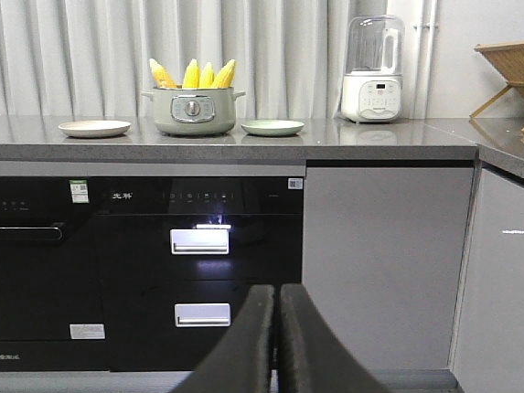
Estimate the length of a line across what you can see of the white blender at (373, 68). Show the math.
Physical span ≈ 20.7 cm
Endpoints: (346, 67), (401, 70)
Apparent span = √((401 − 346)² + (70 − 67)²) = 55 px
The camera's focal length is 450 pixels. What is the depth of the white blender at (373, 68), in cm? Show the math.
Distance from the camera = focal length × physical span ÷ apparent span = 450 × 20.7 ÷ 55 = 169.4 cm
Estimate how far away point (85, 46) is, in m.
1.709
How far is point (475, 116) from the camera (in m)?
1.789
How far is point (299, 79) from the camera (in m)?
1.769
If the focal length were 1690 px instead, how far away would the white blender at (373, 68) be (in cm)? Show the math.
Distance from the camera = focal length × physical span ÷ apparent span = 1690 × 20.7 ÷ 55 = 636.1 cm
